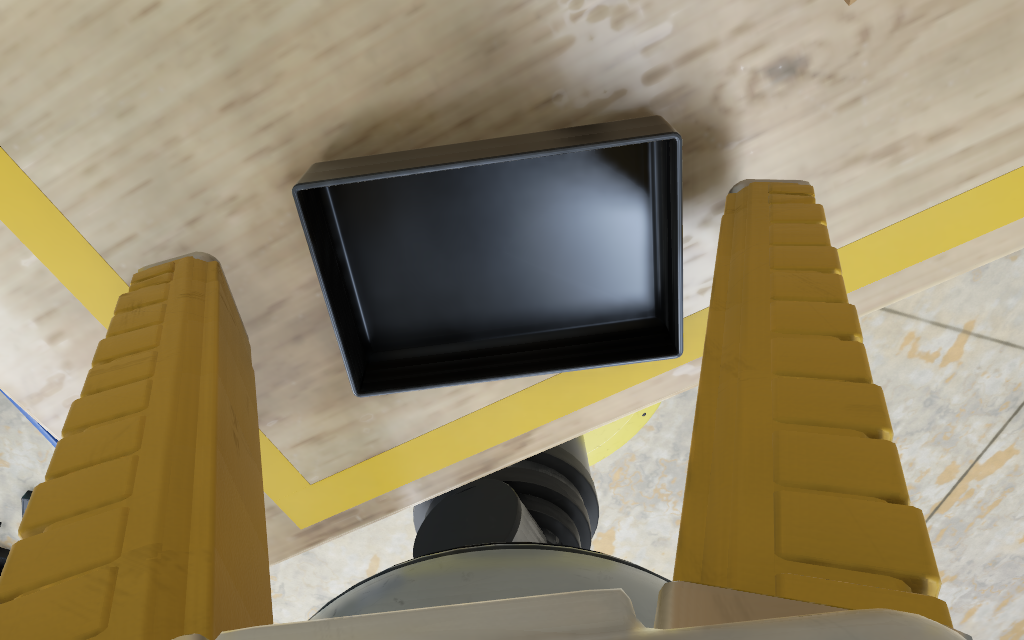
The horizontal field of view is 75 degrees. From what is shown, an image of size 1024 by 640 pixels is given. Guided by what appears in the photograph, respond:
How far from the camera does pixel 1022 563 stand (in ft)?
4.669

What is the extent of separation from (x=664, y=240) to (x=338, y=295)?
92 millimetres

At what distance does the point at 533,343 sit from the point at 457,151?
0.064 m

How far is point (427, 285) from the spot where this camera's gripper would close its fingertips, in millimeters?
32

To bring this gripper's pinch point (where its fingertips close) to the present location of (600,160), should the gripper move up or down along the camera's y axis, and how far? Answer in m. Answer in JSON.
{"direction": "up", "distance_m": 0.029}

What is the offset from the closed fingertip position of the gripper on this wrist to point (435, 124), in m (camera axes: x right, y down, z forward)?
(-0.011, -0.038, 0.007)

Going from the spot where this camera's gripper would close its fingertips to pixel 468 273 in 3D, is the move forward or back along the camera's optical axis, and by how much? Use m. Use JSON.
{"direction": "forward", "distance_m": 0.026}

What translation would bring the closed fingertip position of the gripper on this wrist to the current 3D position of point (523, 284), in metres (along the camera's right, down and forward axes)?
(0.012, 0.003, 0.028)

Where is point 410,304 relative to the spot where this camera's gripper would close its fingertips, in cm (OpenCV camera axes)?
(-2.1, 0.9, 3.0)

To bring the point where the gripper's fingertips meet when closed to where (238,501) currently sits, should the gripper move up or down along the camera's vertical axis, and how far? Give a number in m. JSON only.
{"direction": "down", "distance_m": 0.040}

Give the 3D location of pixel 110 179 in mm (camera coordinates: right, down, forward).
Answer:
(-108, -38, 179)

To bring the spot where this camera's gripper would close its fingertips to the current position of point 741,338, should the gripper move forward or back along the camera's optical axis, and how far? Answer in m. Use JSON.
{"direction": "back", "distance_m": 0.069}

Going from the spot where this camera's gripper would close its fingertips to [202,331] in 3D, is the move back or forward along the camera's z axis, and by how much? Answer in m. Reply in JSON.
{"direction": "back", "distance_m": 0.041}

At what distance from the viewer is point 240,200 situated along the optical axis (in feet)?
0.601

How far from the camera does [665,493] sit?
129.6 centimetres

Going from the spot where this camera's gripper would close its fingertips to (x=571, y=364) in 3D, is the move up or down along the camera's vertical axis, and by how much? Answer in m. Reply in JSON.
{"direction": "down", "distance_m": 0.026}

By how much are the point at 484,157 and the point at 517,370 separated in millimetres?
62

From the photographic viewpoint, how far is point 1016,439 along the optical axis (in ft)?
4.110

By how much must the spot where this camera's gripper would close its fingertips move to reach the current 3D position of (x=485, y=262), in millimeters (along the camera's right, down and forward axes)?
(1, -3, 24)

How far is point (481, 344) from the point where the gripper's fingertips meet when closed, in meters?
0.042
